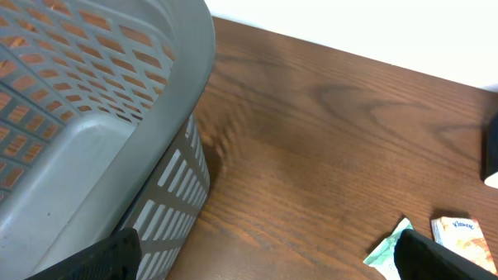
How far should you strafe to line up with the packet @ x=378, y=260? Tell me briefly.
To be in line with the packet @ x=378, y=260, the fingertips should slide 15.1 cm right.
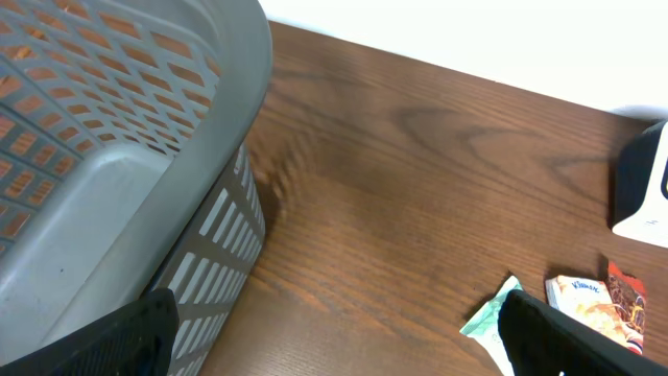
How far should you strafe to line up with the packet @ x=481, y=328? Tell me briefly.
To be in line with the packet @ x=481, y=328, the fingertips should slide 14.7 cm right.
